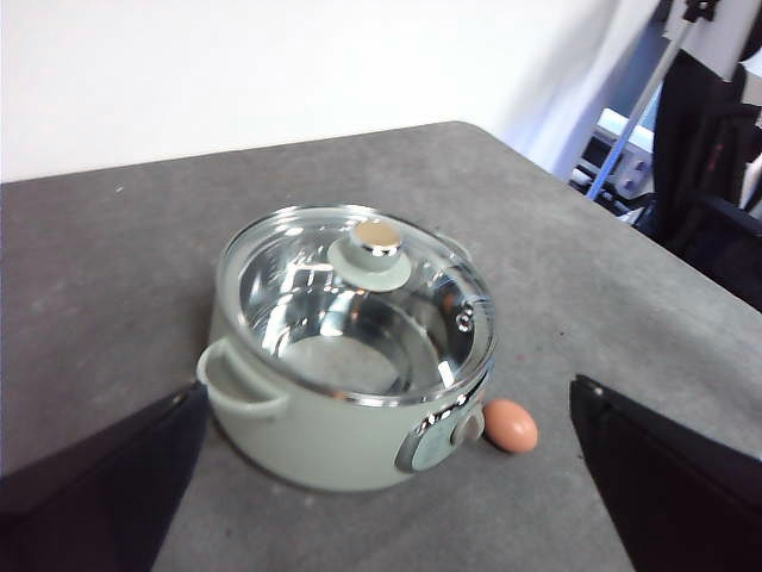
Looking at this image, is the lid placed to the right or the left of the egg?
left
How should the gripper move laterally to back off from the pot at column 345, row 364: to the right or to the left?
right
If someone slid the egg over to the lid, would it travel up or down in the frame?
up
